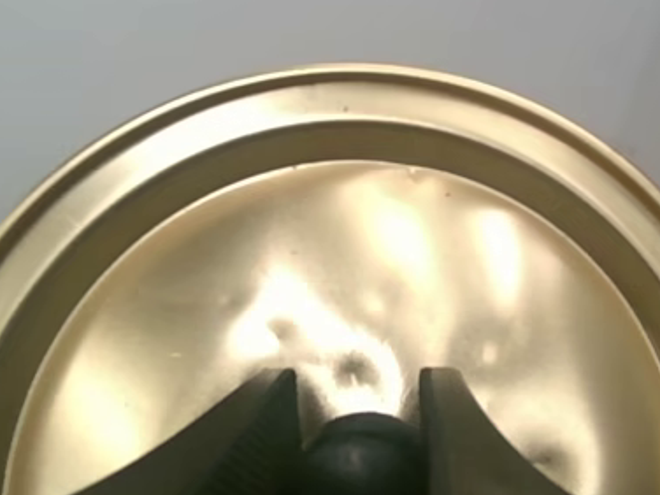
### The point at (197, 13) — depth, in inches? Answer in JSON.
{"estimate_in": 13.0}

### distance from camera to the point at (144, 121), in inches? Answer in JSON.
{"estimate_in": 5.7}

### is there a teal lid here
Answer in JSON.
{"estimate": false}

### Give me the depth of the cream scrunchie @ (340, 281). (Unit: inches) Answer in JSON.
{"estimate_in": null}

